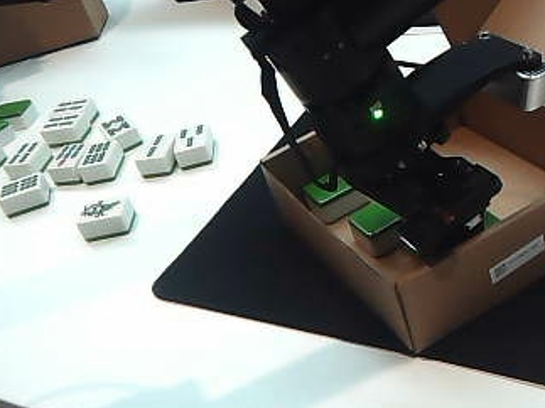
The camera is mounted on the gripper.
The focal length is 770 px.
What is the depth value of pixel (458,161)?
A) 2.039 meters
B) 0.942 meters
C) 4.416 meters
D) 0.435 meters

D

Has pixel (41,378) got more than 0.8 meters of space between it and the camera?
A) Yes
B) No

B

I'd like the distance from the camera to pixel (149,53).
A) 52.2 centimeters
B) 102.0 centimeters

B

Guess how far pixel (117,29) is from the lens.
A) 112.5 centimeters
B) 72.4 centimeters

A

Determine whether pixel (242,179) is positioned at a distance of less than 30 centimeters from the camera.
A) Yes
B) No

B

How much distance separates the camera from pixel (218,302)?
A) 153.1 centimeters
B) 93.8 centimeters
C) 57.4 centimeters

C

